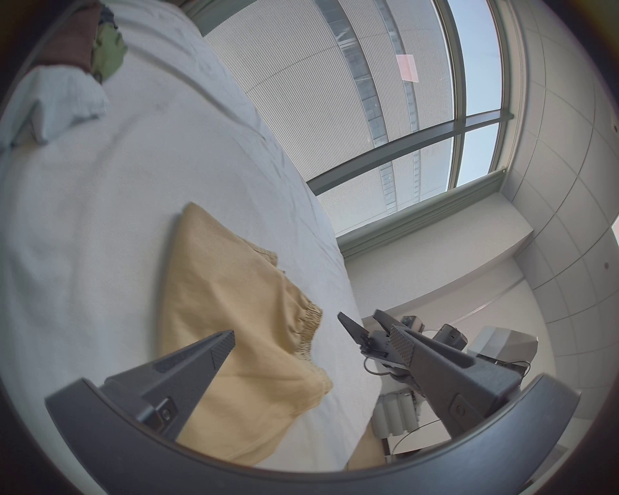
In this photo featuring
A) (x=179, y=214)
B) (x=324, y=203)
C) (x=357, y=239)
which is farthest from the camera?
(x=357, y=239)

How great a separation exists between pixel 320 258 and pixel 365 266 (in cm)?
149.7

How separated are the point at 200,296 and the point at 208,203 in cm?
16.0

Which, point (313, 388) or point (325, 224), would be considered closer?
point (313, 388)

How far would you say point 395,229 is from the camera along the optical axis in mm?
1820

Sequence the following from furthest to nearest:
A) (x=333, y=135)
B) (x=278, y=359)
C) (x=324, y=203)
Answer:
(x=324, y=203)
(x=333, y=135)
(x=278, y=359)

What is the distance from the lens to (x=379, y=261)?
6.472 ft

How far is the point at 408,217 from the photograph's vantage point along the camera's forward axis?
66.46 inches

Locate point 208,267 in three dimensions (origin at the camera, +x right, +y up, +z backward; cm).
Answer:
(-9.7, -1.9, -14.8)

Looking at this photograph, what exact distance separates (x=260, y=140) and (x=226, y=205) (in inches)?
18.33

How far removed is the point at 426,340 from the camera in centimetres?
6.4

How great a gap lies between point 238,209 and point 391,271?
1967 millimetres

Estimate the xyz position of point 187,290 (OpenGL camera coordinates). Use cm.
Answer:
(-10.2, -3.6, -12.0)

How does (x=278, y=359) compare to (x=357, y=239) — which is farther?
(x=357, y=239)

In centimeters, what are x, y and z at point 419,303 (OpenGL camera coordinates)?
(141.2, -71.1, -182.7)

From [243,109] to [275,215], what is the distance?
0.505 m

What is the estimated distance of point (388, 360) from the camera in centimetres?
19.5

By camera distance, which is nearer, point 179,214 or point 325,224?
point 179,214

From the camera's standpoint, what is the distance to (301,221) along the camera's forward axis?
2.136 ft

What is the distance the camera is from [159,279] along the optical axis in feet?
0.413

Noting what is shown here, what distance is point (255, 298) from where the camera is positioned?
0.194 metres

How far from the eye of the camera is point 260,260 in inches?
8.93

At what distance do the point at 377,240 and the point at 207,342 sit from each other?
6.709 feet
